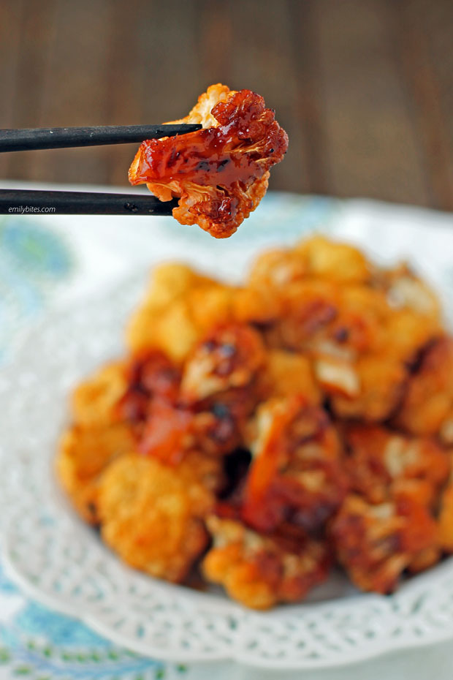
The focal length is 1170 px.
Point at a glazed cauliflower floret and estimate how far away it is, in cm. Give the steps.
Location: (215, 161)
Edges: (164, 200), (270, 110)
Size in the image = √((270 − 164)² + (200 − 110)²) = 139 px
True size ≈ 3.6 cm
Depth = focal length × true size ÷ size in the image = 1170 × 3.6 ÷ 139 = 30.3 cm
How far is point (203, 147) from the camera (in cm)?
29.7
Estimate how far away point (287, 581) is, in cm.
39.6
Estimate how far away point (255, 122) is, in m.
0.298
